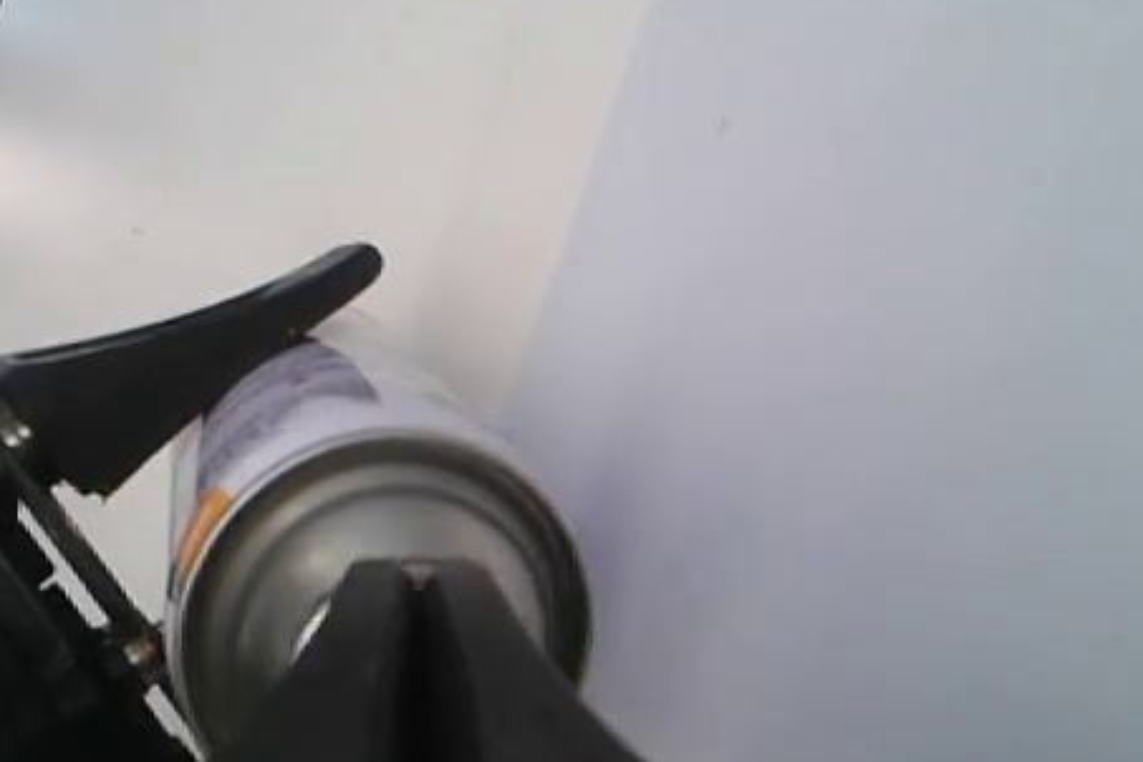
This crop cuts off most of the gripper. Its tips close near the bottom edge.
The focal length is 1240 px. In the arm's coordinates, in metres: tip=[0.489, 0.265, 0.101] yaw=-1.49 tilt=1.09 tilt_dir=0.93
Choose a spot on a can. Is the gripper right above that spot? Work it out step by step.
Can: pixel (336, 460)
Where the gripper would land: (1054, 736)
Error right in the image: about -0.015 m
Error up in the image: about 0.029 m
Image right, in the arm's axes = (cos(yaw), sin(yaw)) = (cos(-1.49), sin(-1.49)) = (0.081, -0.997)
Image up, in the arm's axes = (-sin(yaw), cos(yaw)) = (0.997, 0.081)
Move = error right * image right + error up * image up = -0.015 * (0.081, -0.997) + 0.029 * (0.997, 0.081) = (0.028, 0.017) m
Goal = tip + move = (0.489, 0.265) + (0.028, 0.017) = (0.517, 0.282) m
Length of the move = sqrt(0.028^2 + 0.017^2) = 0.033 m
Lined up (within 0.02 m)? 0.033 >= 0.02, so no
